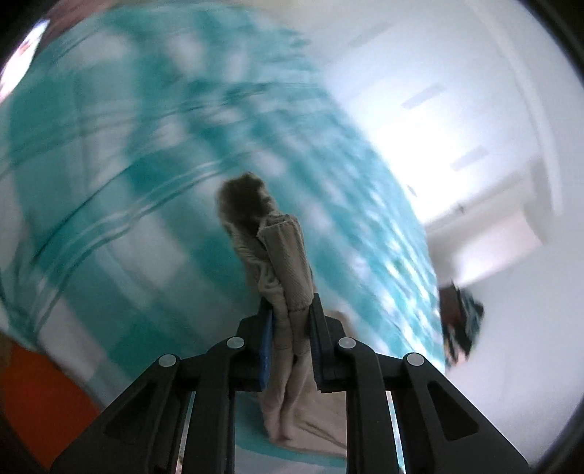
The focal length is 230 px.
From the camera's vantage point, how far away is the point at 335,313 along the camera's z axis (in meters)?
0.402

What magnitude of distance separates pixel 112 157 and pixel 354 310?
0.511 metres

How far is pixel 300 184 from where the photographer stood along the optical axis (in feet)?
1.670

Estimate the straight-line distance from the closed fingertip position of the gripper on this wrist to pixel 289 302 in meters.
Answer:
0.029

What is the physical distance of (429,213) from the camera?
226.7 centimetres

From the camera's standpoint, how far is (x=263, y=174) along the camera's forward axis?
0.428m

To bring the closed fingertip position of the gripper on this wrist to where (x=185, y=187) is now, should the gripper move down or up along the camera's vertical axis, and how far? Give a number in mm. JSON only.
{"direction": "up", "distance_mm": 111}

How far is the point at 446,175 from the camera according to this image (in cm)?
192.1

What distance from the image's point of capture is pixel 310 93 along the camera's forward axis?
0.940 meters

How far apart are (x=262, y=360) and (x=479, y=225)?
349.2 centimetres

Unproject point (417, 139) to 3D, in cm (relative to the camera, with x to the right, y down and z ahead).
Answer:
(125.2, -101.5, 182.4)

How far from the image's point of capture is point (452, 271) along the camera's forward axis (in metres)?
2.837

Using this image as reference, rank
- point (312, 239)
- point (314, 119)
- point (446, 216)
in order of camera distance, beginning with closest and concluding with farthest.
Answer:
point (312, 239) → point (314, 119) → point (446, 216)

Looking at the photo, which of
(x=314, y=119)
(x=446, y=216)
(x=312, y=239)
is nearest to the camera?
(x=312, y=239)

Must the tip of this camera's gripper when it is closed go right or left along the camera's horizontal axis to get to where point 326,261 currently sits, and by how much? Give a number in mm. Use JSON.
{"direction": "right", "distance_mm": 74}

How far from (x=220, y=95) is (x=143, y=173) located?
0.311m

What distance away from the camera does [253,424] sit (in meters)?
0.203

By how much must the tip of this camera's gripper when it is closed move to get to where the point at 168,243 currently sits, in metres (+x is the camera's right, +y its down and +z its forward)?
(-0.145, -0.032, 0.110)

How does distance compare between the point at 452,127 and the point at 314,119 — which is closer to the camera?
the point at 314,119

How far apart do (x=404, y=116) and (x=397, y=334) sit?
2.042 meters

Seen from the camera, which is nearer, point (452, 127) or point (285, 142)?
point (285, 142)

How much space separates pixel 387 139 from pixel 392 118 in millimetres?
226

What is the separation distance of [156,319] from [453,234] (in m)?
3.393

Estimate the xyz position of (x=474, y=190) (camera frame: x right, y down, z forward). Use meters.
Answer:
(2.070, -0.569, 1.879)

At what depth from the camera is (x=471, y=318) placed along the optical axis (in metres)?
1.662

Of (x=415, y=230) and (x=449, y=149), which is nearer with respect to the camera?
(x=415, y=230)

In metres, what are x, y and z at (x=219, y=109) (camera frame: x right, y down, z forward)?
(-0.157, -0.290, 0.418)
